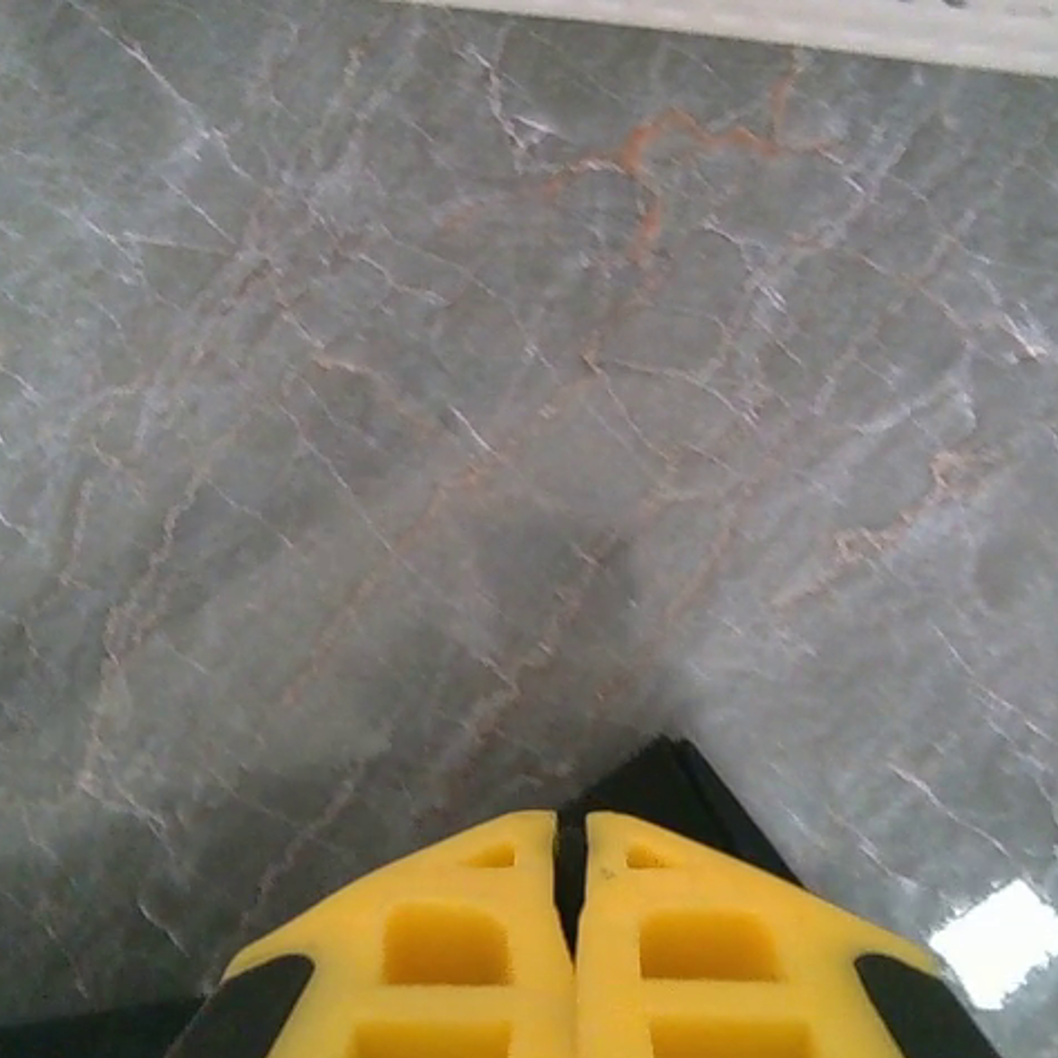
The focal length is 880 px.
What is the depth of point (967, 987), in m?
0.160
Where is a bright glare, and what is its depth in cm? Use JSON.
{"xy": [1009, 933], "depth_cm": 16.1}
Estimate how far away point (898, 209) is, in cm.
16.4
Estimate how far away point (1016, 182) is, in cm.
16.5
